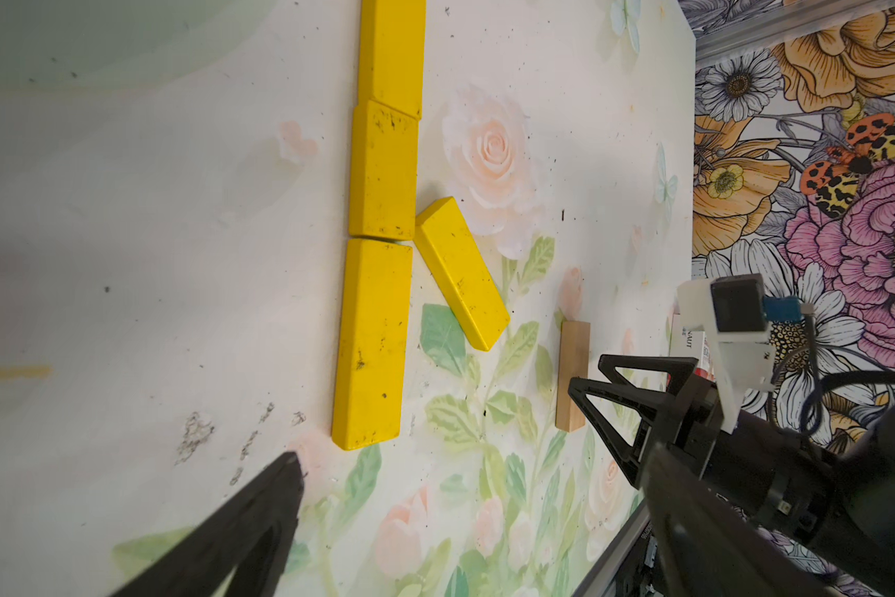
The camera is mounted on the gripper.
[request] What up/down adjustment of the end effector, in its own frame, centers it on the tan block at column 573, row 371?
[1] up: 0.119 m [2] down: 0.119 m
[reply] [2]
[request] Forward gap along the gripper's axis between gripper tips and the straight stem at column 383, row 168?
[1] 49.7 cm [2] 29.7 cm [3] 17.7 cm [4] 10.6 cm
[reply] [4]
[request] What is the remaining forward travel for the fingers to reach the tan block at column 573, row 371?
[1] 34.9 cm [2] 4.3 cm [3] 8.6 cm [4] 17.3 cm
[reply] [4]
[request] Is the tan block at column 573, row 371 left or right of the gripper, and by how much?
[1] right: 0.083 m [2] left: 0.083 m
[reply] [1]
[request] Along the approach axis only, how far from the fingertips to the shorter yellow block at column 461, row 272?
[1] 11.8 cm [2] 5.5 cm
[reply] [1]
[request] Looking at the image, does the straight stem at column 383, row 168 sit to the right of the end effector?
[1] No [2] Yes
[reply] [1]
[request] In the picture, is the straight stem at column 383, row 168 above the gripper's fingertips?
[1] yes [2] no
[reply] [1]
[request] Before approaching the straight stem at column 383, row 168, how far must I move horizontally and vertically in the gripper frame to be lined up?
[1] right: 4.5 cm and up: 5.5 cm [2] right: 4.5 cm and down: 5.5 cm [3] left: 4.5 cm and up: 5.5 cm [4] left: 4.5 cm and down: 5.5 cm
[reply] [3]
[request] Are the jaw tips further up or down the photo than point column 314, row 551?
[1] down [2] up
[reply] [2]
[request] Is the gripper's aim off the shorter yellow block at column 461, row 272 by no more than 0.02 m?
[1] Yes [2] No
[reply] [1]
